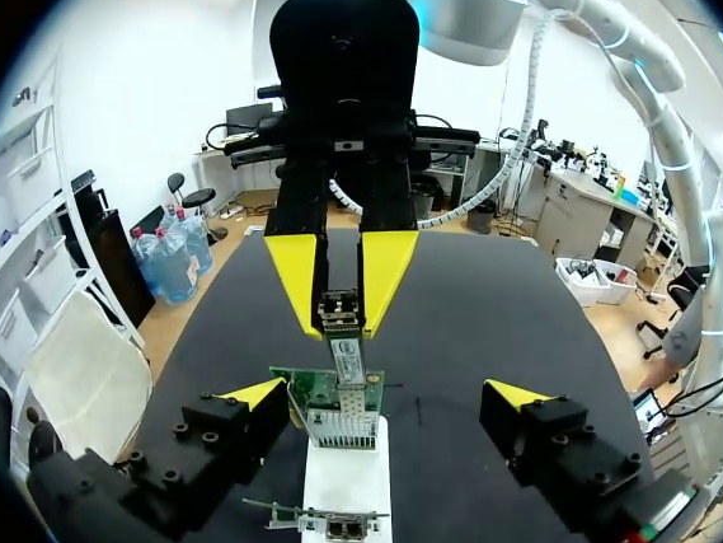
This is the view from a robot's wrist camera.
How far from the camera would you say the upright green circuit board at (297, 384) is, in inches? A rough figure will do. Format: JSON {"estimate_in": 6}
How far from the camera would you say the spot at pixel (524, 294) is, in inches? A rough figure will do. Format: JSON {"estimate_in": 16}
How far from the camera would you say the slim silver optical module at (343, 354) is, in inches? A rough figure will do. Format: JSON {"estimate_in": 5}
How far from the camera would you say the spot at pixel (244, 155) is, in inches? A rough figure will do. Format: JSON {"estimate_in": 5}
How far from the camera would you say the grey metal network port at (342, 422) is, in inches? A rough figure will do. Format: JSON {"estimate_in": 7}
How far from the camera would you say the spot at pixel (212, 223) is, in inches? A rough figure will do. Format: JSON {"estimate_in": 95}
